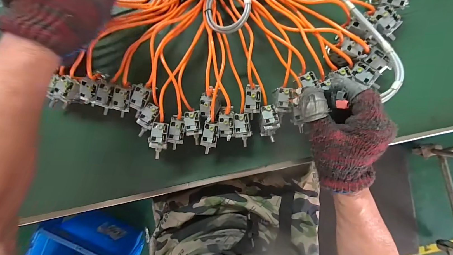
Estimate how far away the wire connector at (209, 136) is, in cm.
33.3
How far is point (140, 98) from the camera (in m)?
0.32
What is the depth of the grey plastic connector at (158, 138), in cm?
31.9
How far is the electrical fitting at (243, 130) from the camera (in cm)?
33.5
